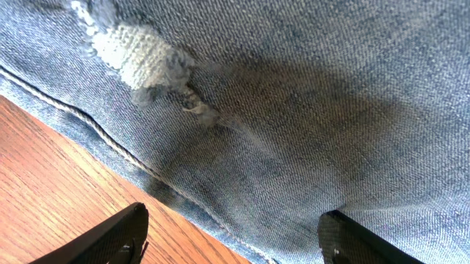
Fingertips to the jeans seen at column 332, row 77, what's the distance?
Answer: About 0.064 meters.
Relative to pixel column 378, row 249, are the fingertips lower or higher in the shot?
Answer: Higher.
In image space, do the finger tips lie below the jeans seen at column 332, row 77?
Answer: Yes.
